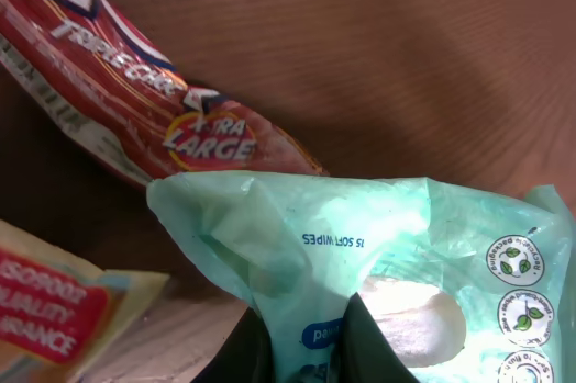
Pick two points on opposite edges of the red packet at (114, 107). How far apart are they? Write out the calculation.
True size ≈ 4.0 cm
Edge pixels: (84, 148), (159, 50)
Size in pixels = sqrt((159 - 84)^2 + (148 - 50)^2) = 123 px
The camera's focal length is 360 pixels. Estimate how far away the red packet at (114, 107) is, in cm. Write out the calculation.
Distance = focal length * true size / size in pixels = 360 * 4.0 / 123 = 11.7 cm
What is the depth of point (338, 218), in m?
0.082
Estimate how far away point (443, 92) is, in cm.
23.2
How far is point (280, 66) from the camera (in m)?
0.167
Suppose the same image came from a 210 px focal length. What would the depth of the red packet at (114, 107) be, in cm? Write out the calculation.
Distance = focal length * true size / size in pixels = 210 * 4.0 / 123 = 6.8 cm
